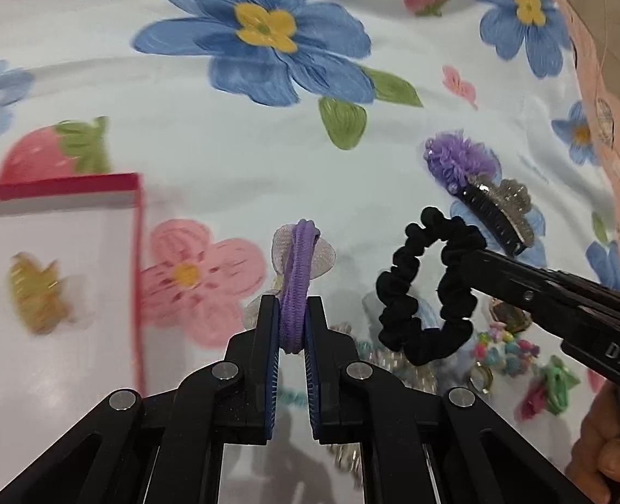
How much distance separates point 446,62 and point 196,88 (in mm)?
413

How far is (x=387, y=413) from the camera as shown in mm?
69

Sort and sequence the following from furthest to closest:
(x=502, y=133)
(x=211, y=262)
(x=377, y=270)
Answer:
(x=502, y=133)
(x=377, y=270)
(x=211, y=262)

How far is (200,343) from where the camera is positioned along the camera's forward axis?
6.75 inches

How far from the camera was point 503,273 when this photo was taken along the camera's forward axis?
0.462 ft

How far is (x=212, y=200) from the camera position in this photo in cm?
21.3

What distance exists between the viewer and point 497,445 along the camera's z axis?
0.056 metres

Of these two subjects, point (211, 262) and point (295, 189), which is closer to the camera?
point (211, 262)

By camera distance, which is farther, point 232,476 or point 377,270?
point 377,270

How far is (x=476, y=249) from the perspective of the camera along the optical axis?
16.0 cm

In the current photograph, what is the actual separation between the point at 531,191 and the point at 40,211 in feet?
1.724

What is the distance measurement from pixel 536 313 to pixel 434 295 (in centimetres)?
11.3

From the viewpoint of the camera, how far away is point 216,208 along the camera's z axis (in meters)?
0.212

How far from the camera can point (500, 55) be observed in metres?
0.450

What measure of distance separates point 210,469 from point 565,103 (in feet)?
2.352

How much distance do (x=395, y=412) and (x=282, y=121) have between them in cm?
24.2

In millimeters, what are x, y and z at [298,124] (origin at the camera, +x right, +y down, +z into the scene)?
(-9, -105, 263)

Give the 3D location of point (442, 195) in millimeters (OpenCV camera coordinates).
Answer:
(128, -52, 300)

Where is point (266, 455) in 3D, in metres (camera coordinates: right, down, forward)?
(-0.021, 0.108, 0.152)

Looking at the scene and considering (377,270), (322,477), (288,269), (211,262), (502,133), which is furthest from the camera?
(502,133)

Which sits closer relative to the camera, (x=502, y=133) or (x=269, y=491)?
(x=269, y=491)

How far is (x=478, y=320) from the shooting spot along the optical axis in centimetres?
24.0

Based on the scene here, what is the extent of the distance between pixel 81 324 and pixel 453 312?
207 millimetres
